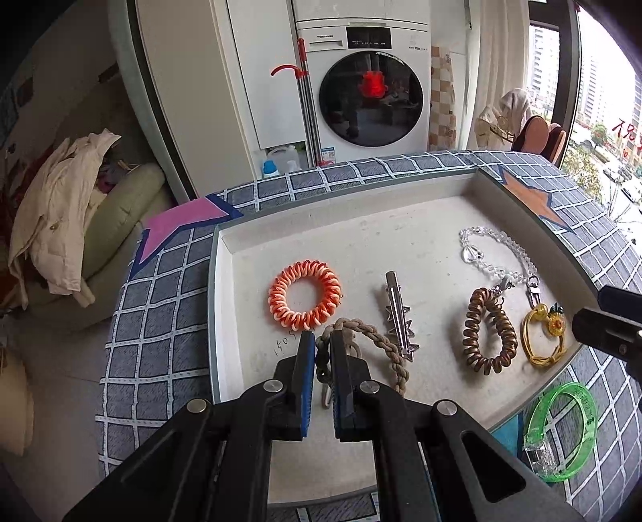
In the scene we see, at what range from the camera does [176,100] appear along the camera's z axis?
0.569m

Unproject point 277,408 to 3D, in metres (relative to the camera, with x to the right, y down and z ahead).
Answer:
(-0.015, 0.044, 0.072)

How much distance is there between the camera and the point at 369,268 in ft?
0.634

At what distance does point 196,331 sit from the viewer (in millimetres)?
179

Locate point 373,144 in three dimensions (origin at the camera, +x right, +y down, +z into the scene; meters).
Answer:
(0.245, -0.636, 1.075)

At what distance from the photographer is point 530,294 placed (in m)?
0.156

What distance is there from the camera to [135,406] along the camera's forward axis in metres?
0.137

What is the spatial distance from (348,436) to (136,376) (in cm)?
19.5

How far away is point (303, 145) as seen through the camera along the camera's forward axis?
3.604ft

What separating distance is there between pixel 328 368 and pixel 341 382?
4.1 cm

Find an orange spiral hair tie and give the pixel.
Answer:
[305,292]

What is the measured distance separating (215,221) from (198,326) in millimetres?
141

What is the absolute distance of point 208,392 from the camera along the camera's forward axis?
145 mm

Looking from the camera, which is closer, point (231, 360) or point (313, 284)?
point (231, 360)

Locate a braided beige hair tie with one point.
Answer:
(373,349)

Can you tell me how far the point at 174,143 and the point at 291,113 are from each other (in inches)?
21.33

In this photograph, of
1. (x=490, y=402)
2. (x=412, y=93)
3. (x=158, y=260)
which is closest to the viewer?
(x=490, y=402)

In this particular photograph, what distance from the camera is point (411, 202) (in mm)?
238

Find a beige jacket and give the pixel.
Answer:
(56, 213)

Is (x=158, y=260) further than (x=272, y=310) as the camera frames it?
Yes
